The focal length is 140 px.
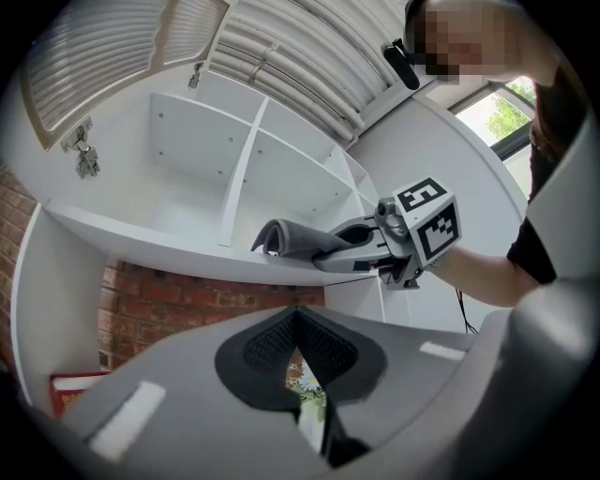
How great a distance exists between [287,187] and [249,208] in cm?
15.3

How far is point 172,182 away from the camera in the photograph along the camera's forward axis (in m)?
0.340

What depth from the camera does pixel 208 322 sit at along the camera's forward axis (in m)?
0.336

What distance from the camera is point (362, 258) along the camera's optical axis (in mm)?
162

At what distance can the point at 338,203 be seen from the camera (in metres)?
0.553

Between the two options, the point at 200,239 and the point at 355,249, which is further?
the point at 200,239

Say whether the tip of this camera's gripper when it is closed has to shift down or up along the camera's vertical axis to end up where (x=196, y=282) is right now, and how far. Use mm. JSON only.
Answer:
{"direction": "down", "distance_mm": 76}

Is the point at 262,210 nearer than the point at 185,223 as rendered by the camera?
No

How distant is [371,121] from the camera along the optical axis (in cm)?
109.4

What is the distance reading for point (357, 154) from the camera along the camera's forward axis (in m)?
1.323

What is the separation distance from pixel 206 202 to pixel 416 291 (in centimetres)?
118.3

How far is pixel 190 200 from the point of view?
36.9cm

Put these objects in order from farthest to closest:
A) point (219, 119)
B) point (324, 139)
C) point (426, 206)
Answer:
point (324, 139)
point (219, 119)
point (426, 206)

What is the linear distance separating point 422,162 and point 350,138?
692 millimetres

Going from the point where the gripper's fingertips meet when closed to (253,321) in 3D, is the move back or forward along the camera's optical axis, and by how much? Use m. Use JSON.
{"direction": "back", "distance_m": 0.030}

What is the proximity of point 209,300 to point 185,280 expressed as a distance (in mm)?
92

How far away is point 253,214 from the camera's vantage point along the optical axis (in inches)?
19.29

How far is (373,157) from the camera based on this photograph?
116.7 cm

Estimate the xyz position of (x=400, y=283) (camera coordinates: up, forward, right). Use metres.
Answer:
(-0.071, 0.189, 0.161)

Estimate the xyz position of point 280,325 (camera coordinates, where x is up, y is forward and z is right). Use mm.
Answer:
(-57, 83, -11)

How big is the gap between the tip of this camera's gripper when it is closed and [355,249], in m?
0.099

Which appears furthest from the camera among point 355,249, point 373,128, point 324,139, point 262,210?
point 373,128

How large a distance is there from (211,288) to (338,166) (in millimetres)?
701

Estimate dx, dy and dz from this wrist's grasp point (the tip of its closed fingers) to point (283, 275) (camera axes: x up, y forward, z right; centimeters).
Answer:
(-2.0, 16.8, -3.8)

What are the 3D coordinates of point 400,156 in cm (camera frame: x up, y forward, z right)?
(70.5, 94.6, 87.0)

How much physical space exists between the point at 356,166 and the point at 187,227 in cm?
87.5

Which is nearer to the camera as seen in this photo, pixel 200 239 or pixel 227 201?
pixel 227 201
